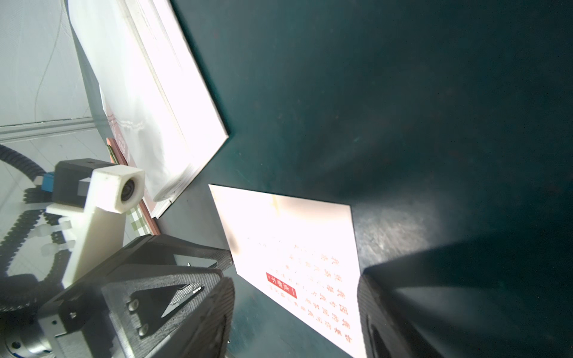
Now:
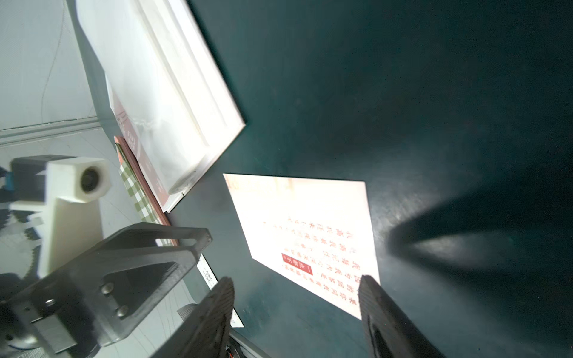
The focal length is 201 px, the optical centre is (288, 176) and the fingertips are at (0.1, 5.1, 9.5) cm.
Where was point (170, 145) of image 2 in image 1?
[157, 151]
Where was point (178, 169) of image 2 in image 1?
[164, 176]
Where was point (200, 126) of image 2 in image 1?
[185, 134]
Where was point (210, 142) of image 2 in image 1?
[194, 152]
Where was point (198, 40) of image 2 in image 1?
[183, 46]
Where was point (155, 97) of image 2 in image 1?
[142, 102]
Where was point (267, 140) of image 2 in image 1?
[251, 154]
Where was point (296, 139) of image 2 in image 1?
[279, 154]
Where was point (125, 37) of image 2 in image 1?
[113, 41]
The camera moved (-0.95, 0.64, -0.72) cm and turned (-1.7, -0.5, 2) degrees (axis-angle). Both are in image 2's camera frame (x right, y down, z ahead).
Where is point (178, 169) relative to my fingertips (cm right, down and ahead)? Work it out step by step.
In image 1: (164, 176)
Lens distortion: small
With the camera's turn undone = (164, 176) rotated by (1.7, 0.5, -2) degrees = (166, 174)
Shift in x = 166 - 178 = -12 px
Pixels from centre = 166 - 288 = -122 px
Depth = (focal length × move right - pixels from centre × move ahead) / shift = (201 × (-0.95) - (-122) × (-0.72)) / (-12) = (-190.95 - 87.84) / (-12) = -278.79 / (-12) = 23.2 cm
Right of the camera = (x - centre x) × depth / focal length = (178 - 288) × 23.2 / 201 = -12.7 cm
Down from the camera = (y - centre y) × depth / focal length = (169 - 176) × 23.2 / 201 = -0.8 cm
From the fingertips = (right, down, depth) - fingertips = (-12.7, -0.8, 23.2) - (0.1, 5.1, 9.5) = (-12.8, -5.9, 13.7) cm
Between the fingers? no
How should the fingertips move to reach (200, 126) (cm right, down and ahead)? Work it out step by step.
In image 1: (185, 134)
Lens distortion: small
With the camera's turn undone = (185, 134) rotated by (1.7, 0.5, -2) degrees = (185, 132)
Shift in x = 185 - 200 = -15 px
Pixels from centre = 185 - 288 = -103 px
Depth = (focal length × move right - pixels from centre × move ahead) / shift = (201 × (-0.95) - (-103) × (-0.72)) / (-15) = (-190.95 - 74.16) / (-15) = -265.11 / (-15) = 17.7 cm
Right of the camera ≈ -7.8 cm
Down from the camera ≈ -4.1 cm
From the fingertips = (right, down, depth) - fingertips = (-7.8, -4.1, 17.7) - (0.1, 5.1, 9.5) = (-7.9, -9.2, 8.2) cm
Between the fingers? no
